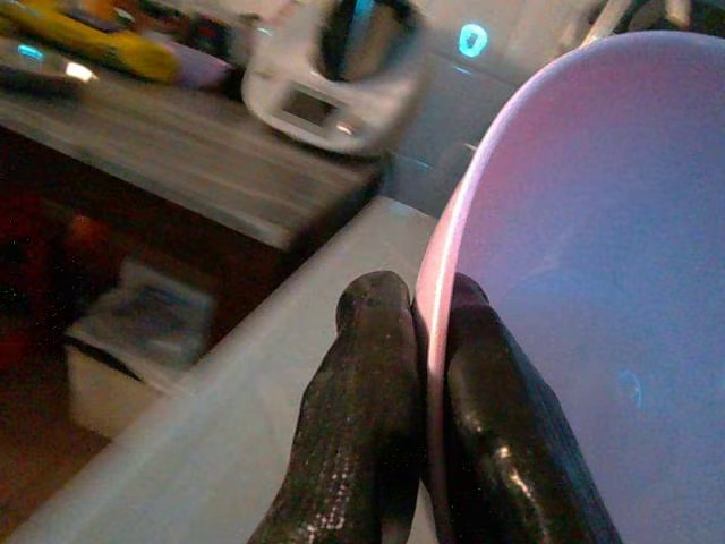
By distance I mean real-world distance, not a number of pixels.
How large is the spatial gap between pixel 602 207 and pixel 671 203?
0.064 ft

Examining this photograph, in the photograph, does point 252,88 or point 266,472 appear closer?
point 266,472

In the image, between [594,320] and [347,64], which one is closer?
[594,320]

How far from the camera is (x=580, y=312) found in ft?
0.447

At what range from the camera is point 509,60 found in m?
0.978

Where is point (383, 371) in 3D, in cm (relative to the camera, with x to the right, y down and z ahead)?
(0.3, 1.4, 6.3)

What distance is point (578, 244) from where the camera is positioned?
13.3 cm

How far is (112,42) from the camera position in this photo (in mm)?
824

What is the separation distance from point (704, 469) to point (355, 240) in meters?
0.408

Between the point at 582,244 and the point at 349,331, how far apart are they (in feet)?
0.304

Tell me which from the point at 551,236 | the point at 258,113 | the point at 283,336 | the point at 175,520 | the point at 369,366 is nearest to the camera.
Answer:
the point at 369,366

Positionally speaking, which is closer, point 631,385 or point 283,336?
point 631,385

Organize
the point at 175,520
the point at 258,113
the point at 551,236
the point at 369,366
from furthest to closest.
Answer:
the point at 258,113, the point at 175,520, the point at 551,236, the point at 369,366

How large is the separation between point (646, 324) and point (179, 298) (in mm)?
1054

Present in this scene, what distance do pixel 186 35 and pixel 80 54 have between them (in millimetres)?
268

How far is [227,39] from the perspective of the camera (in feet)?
3.513

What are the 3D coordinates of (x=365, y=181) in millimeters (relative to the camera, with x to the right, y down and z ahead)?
(6, -148, 809)

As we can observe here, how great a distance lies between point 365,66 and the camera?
85.4 cm

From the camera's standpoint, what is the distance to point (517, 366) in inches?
2.54

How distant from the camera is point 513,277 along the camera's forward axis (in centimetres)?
12.9

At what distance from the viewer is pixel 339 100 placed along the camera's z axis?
2.753 ft

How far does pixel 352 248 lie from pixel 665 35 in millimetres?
408

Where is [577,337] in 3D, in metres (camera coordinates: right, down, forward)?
(0.064, 0.021, 0.136)
